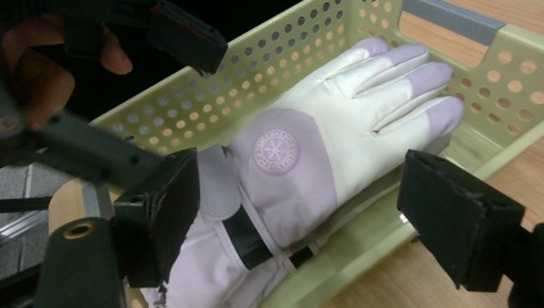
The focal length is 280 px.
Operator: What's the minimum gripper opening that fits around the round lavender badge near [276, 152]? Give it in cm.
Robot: 3 centimetres.
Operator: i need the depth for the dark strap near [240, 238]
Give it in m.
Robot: 0.16 metres.
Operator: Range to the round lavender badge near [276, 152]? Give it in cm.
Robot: 18 centimetres.
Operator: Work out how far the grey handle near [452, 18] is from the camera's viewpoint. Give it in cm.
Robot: 20 centimetres.
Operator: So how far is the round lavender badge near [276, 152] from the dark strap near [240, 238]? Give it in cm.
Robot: 6 centimetres.
